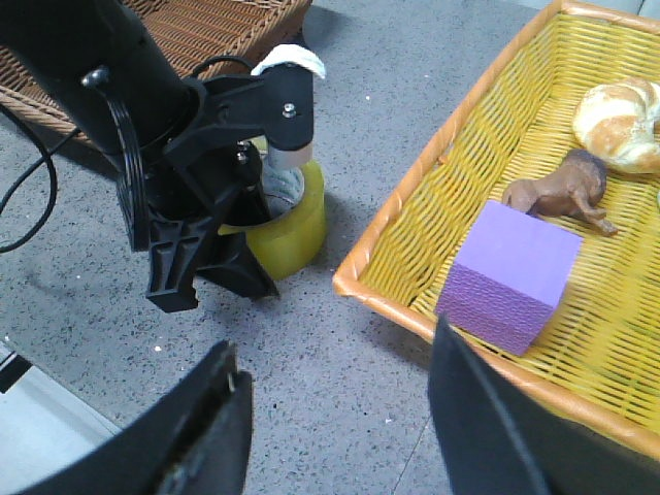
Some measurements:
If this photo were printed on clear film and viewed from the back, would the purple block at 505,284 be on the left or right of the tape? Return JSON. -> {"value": "left"}
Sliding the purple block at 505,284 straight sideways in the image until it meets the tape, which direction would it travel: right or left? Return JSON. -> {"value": "left"}
